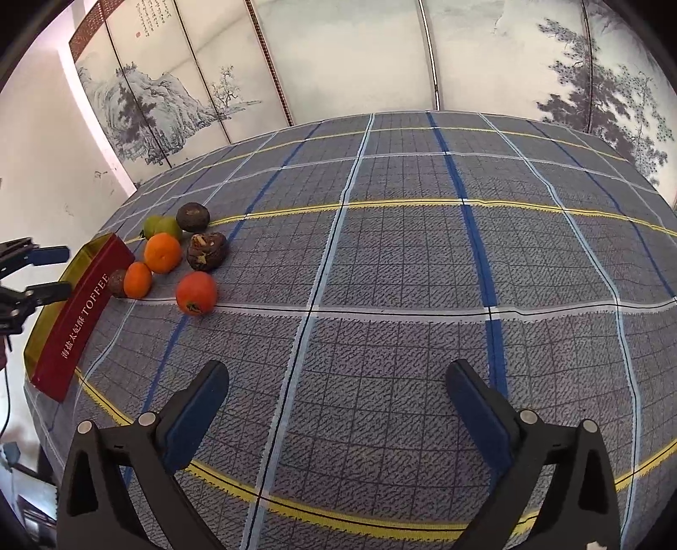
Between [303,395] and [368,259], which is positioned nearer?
[303,395]

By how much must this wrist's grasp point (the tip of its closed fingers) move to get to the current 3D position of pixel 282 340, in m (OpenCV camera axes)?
(-0.033, -0.006, 0.017)

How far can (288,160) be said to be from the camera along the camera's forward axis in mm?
329

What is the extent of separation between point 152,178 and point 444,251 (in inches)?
33.68

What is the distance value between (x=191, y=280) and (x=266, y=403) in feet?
0.328

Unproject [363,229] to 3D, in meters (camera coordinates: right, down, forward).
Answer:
(0.020, -0.044, 0.194)

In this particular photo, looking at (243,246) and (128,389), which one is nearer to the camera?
(128,389)

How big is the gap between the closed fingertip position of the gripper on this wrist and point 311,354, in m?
0.016

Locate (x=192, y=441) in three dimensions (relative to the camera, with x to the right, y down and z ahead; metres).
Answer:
(-0.048, 0.051, 0.065)

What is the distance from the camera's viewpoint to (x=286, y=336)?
0.148 m

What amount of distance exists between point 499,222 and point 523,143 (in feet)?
0.726

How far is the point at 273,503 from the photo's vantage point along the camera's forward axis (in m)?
0.088

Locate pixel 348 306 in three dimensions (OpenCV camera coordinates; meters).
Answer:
(0.007, 0.012, 0.151)

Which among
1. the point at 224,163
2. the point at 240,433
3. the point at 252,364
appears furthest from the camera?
the point at 224,163

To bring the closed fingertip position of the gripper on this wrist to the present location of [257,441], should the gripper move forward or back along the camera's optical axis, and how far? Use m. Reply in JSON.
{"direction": "back", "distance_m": 0.019}

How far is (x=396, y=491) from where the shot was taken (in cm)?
8.2

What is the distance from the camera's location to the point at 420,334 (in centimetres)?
12.9

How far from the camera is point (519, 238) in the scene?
151 mm

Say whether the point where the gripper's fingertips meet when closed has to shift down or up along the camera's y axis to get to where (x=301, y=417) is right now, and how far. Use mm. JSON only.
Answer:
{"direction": "down", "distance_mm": 27}

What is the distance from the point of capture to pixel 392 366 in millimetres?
122

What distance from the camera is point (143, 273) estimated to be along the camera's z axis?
20.1 cm

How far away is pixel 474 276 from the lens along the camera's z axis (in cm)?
14.2

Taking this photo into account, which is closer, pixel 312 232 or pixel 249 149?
pixel 312 232

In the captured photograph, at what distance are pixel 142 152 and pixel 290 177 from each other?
1.597 metres

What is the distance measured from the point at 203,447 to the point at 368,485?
0.297ft

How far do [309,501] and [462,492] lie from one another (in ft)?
0.219

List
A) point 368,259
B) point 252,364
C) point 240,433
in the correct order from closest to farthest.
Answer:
1. point 240,433
2. point 252,364
3. point 368,259
